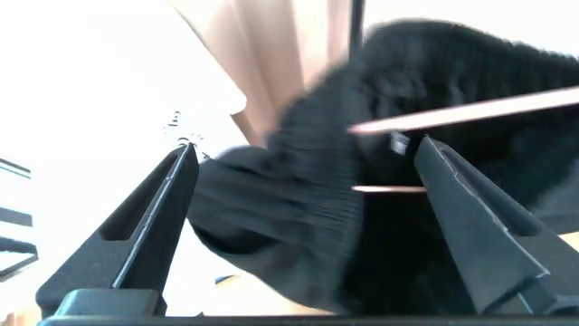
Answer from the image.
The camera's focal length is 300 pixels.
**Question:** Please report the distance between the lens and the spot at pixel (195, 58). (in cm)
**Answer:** 53.4 centimetres.

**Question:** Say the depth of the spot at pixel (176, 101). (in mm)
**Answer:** 520 millimetres.

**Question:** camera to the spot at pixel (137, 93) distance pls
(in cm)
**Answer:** 42.4 centimetres.

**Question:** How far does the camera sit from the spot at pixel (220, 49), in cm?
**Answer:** 61.0 centimetres.

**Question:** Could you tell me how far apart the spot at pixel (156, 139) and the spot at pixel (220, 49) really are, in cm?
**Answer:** 25.0 centimetres.

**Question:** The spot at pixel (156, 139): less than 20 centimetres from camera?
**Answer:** Nope.

